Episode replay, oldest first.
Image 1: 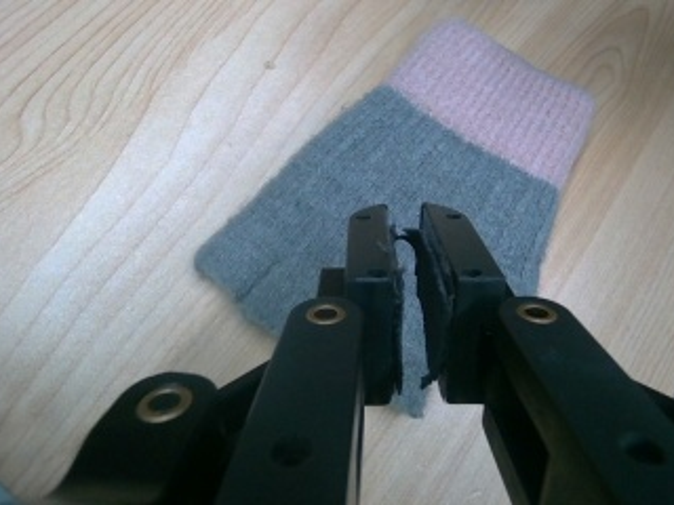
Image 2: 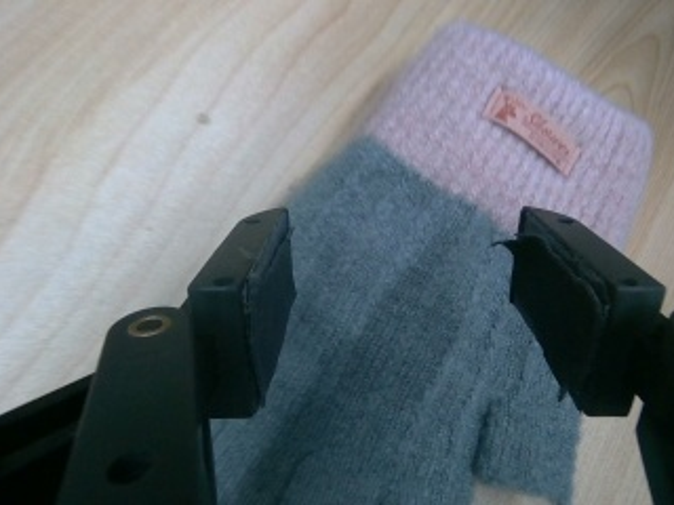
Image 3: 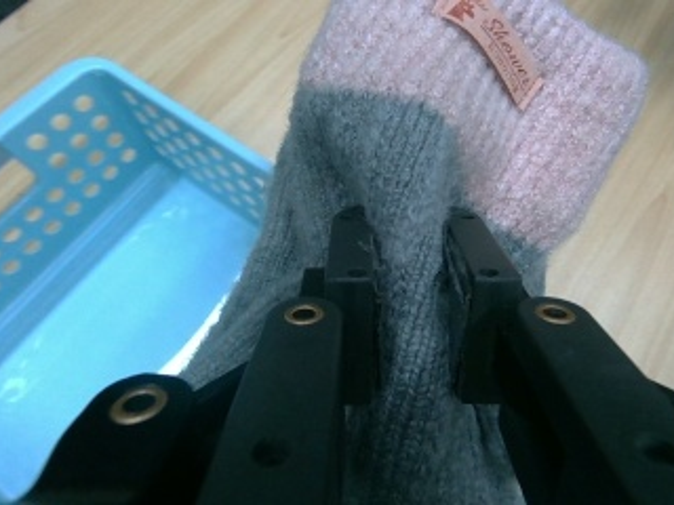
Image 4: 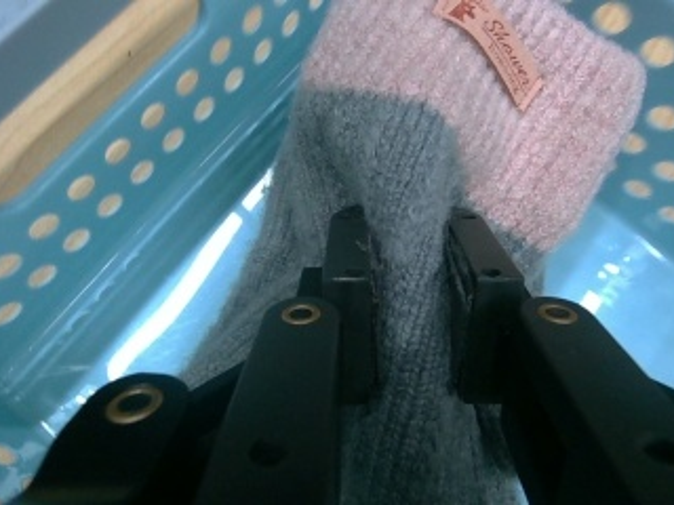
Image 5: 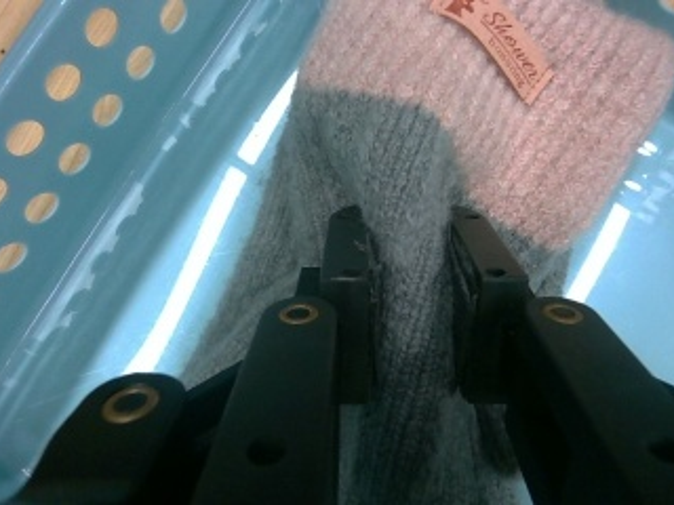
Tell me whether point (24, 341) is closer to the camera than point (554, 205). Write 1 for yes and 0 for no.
0
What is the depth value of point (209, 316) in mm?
143 mm.
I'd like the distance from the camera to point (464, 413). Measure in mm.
86 mm.
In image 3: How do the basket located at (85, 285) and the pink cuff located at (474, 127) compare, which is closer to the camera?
The pink cuff.
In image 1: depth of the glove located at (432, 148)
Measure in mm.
187 mm.
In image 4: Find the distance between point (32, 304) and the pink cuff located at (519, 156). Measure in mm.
157 mm.
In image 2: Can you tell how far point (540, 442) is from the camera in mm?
123 mm.
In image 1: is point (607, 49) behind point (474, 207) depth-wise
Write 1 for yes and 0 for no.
1
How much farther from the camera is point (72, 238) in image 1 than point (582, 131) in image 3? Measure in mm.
53 mm.
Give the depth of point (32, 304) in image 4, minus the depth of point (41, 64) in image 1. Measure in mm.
-25 mm.
